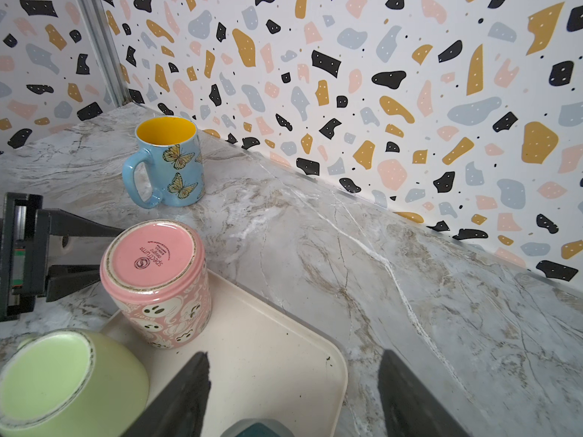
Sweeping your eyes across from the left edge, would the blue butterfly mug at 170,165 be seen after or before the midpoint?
before
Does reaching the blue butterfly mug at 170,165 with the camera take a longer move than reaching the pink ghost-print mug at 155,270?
yes
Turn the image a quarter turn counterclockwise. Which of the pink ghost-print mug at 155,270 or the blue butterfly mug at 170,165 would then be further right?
the pink ghost-print mug
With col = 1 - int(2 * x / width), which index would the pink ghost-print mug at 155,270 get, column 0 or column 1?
column 1
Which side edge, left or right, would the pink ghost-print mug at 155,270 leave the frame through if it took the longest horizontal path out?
right
